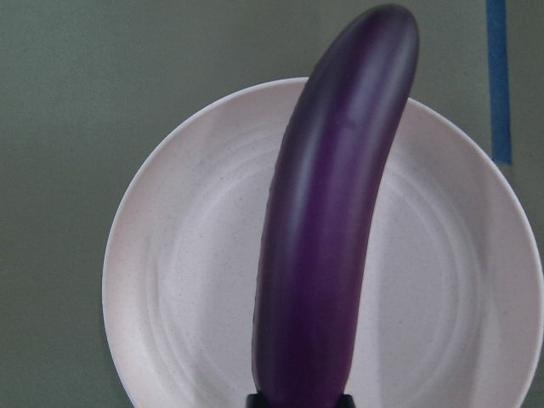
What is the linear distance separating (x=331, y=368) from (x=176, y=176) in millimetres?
132

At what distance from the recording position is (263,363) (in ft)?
0.49

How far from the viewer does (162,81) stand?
250 mm

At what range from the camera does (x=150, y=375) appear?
220 mm

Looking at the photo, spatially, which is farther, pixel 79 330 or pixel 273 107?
pixel 79 330

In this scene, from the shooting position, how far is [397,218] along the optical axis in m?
0.22

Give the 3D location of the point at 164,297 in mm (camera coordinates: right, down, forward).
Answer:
(-63, 53, 231)

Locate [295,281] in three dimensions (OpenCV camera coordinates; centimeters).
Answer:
(0.8, 2.8, 14.5)

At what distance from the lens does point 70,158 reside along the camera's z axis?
0.26m

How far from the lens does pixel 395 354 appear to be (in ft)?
0.71

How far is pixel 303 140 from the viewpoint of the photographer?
5.92 inches

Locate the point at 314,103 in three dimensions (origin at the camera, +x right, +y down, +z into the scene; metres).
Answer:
(0.017, -0.040, 0.154)

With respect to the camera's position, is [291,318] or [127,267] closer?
[291,318]

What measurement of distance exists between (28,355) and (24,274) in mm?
54

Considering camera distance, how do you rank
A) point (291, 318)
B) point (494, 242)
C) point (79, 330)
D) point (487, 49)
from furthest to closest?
1. point (79, 330)
2. point (487, 49)
3. point (494, 242)
4. point (291, 318)

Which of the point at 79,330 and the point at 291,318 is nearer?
the point at 291,318

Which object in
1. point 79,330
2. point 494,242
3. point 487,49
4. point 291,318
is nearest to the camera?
point 291,318

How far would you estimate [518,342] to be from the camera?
0.19 metres

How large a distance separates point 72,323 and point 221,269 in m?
0.11

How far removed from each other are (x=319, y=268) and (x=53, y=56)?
23.4 centimetres

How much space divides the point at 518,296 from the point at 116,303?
20.9 centimetres

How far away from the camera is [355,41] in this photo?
16.6cm

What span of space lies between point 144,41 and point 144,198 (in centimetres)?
10.7
